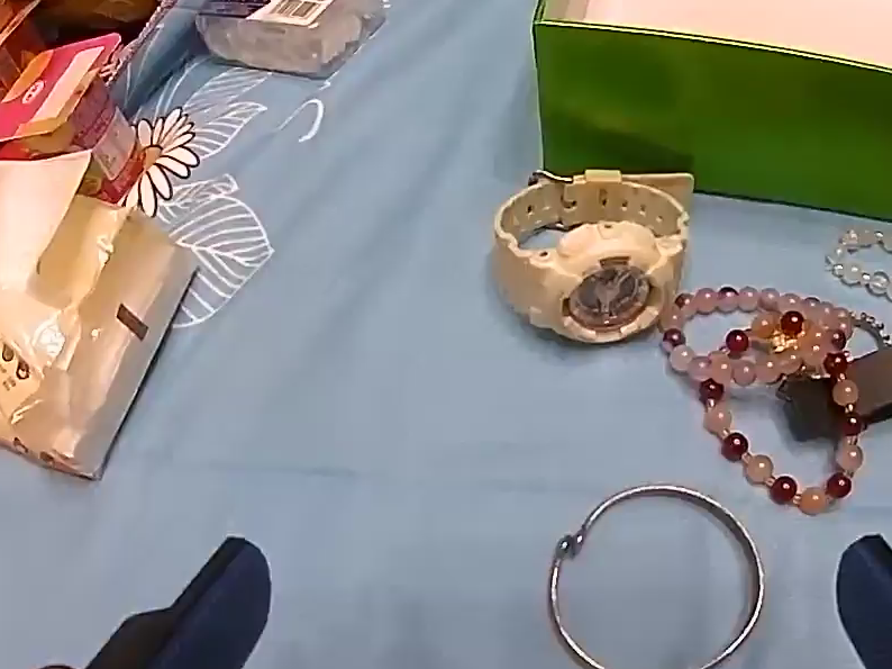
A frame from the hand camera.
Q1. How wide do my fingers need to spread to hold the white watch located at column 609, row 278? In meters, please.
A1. 0.06 meters

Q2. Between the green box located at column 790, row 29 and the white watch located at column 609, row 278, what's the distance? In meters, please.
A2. 0.21 meters

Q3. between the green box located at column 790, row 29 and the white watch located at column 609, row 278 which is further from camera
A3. the green box

